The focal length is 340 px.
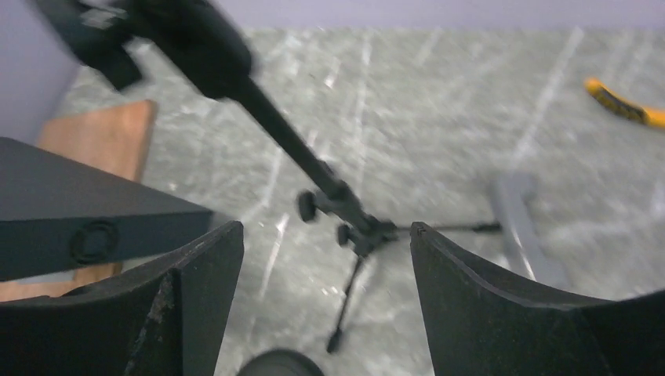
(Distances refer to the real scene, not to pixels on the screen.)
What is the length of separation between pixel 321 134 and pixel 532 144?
0.231 m

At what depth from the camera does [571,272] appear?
29.4 cm

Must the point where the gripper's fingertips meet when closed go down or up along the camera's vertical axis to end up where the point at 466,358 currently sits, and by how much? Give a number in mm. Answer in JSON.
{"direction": "down", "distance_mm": 24}

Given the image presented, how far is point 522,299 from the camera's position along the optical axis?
0.066 meters

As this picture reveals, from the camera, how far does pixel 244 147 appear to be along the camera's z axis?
44.5cm

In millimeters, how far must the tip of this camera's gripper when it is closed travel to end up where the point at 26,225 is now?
217

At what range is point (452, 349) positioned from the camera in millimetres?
95

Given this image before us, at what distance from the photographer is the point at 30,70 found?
588mm

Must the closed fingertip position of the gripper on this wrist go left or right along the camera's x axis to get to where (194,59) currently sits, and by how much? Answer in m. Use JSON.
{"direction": "left", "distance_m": 0.033}

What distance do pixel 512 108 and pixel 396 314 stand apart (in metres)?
0.246

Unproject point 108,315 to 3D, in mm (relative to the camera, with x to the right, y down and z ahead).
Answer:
(-43, 24, 63)

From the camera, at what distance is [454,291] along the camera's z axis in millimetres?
92

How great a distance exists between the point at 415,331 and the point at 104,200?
31.2 cm

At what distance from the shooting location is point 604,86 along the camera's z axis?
32.9 cm

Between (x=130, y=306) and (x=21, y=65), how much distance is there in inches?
29.43

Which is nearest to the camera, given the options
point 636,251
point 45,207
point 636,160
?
point 45,207

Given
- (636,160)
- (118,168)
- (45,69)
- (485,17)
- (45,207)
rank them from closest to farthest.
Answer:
(45,207) → (636,160) → (485,17) → (118,168) → (45,69)

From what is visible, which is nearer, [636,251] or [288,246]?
[636,251]

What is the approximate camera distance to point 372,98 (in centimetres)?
41.6

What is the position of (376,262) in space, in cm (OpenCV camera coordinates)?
(3.8, 7.7, 34.6)

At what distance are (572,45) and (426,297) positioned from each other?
0.383 metres

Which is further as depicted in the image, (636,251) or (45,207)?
(636,251)

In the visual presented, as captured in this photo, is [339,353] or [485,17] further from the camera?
[485,17]

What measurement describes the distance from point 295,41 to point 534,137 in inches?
13.25

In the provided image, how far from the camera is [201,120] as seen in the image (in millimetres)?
486

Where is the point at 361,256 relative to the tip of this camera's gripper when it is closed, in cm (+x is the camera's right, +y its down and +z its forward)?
(2.7, 4.9, 18.0)

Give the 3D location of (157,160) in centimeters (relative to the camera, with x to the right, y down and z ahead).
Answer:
(-25.9, -3.7, 48.3)
